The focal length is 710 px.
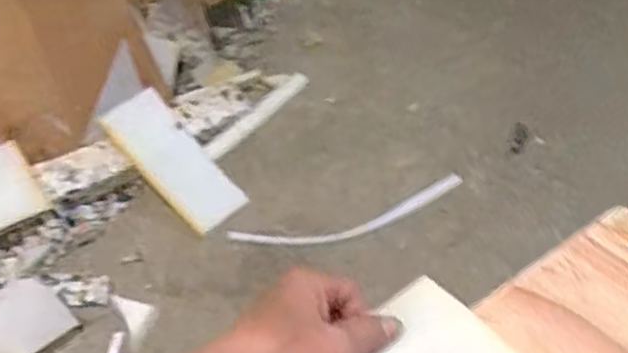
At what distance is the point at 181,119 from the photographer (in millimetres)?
1064

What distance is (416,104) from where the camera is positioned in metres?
1.119

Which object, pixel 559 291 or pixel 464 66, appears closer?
pixel 559 291

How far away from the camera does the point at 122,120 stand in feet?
3.365

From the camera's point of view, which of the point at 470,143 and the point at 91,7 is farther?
the point at 91,7

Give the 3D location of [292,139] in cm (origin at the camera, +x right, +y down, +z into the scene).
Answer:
(-3.2, -5.6, 107.7)

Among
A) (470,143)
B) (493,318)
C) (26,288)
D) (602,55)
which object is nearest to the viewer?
(493,318)

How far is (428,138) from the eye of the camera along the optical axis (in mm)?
1050

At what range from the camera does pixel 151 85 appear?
3.637 feet

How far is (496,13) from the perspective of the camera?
4.285 ft

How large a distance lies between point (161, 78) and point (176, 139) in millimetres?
125

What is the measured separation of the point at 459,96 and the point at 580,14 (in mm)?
332

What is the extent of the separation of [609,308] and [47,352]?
646mm

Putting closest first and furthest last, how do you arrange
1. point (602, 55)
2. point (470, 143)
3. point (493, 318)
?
1. point (493, 318)
2. point (470, 143)
3. point (602, 55)

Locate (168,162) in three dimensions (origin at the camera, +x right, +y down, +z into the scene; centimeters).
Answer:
(-20.8, -2.0, 102.2)

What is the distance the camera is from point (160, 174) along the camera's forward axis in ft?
3.318

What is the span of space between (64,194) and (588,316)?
0.747 metres

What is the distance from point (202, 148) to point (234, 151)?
2.02 inches

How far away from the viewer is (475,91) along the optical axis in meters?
1.139

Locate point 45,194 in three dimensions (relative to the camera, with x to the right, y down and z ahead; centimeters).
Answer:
(-36.4, 2.4, 97.3)

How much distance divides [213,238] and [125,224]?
132 mm

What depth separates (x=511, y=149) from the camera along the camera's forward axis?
100.9 cm

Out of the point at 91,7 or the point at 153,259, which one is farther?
the point at 91,7
